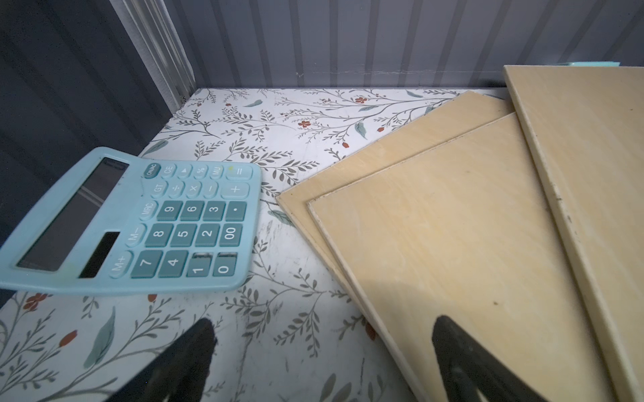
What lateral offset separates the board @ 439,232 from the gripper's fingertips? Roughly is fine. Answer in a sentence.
The lateral offset of the board @ 439,232 from the gripper fingertips is 8 cm to the right.

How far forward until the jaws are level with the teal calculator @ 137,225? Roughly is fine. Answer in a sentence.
The approach-axis offset between the TCP and the teal calculator @ 137,225 is 9 cm.

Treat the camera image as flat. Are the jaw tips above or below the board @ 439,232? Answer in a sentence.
The jaw tips appear below the board @ 439,232 in the camera image.

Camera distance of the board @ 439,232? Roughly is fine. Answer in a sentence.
The range from the camera to the board @ 439,232 is 15 cm.

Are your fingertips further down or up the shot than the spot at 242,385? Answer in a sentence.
The fingertips are further up in the shot.

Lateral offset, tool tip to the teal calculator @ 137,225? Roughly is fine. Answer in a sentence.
Compared with the fingertips, the teal calculator @ 137,225 sits off to the side by 14 cm to the left.

